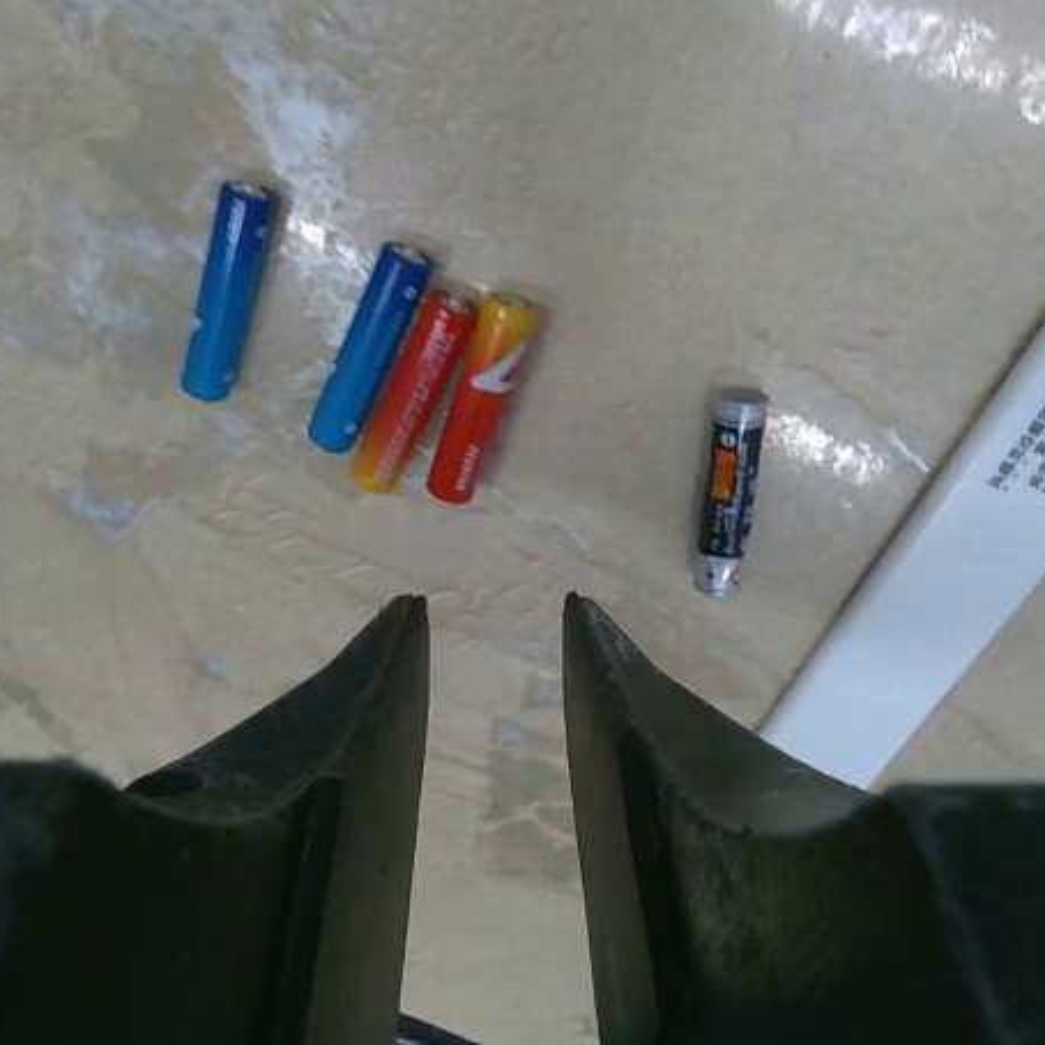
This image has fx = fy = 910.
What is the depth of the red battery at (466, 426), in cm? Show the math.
Actual size ≈ 4.3 cm
Opposite edges: (439, 498), (516, 296)
Size in the image = √((516 − 439)² + (498 − 296)²) = 216 px
Distance = focal length × actual size ÷ size in the image = 910 × 4.3 ÷ 216 = 18.1 cm
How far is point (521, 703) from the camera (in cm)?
21.7
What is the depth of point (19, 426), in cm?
20.4
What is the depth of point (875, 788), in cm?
21.2
